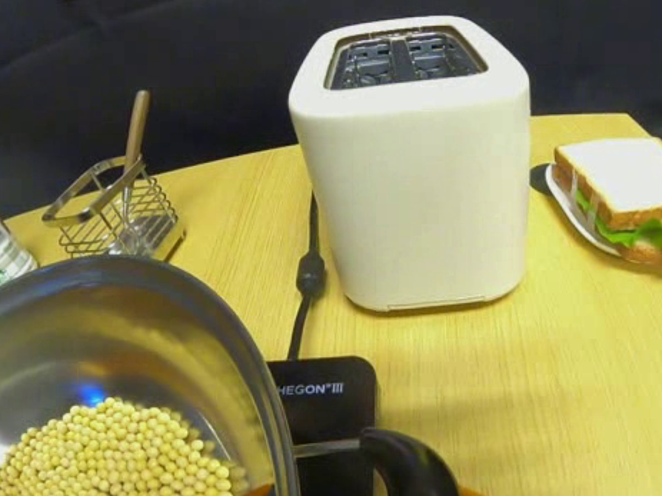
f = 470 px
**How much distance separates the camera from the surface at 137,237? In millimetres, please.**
399 millimetres

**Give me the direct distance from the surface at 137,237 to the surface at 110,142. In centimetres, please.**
39.8 centimetres

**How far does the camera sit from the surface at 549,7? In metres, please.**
0.531 metres

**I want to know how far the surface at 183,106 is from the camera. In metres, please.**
0.654 metres

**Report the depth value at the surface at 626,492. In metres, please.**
0.161 metres

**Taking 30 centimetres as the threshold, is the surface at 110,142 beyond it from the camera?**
yes

